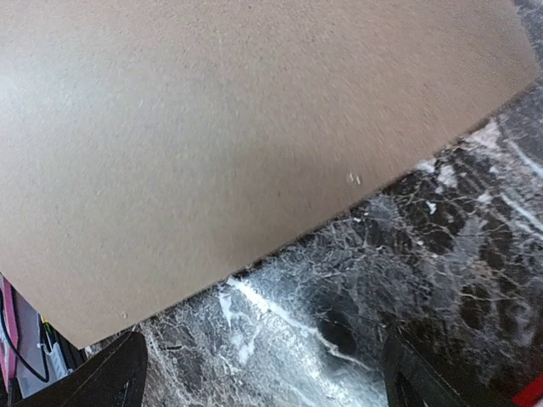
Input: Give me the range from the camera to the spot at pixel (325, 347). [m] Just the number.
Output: 0.126
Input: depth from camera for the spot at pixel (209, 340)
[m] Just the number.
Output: 0.163
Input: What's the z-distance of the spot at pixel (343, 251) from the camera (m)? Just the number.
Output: 0.132
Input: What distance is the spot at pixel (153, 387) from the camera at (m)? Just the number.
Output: 0.183
